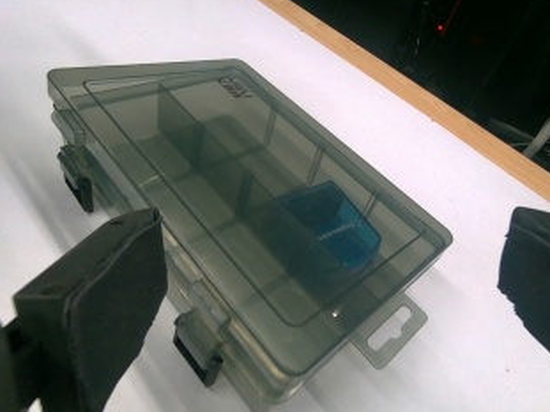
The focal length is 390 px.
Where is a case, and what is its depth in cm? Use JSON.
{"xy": [303, 243], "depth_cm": 20.2}
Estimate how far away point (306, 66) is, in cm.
41.6
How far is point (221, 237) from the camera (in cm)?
22.8
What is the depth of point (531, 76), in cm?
176.8
